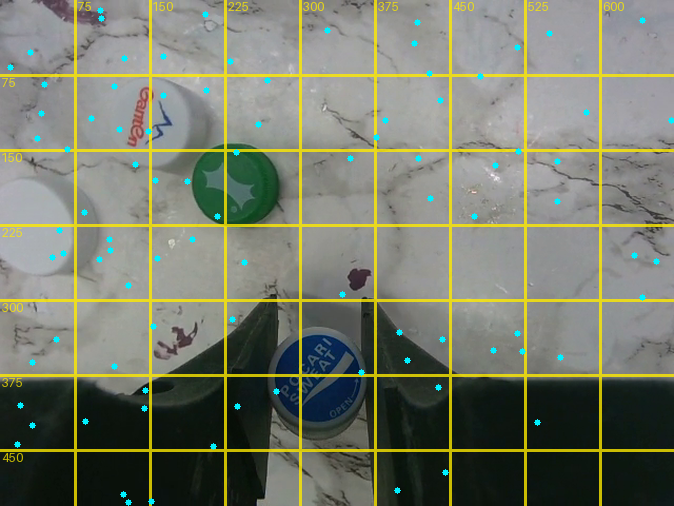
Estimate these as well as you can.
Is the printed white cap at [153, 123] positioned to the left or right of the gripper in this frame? left
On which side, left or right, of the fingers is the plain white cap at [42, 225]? left
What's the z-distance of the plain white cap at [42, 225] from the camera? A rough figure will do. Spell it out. sixteen centimetres
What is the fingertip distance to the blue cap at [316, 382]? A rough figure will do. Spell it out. four centimetres
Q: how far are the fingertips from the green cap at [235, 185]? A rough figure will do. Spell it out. five centimetres
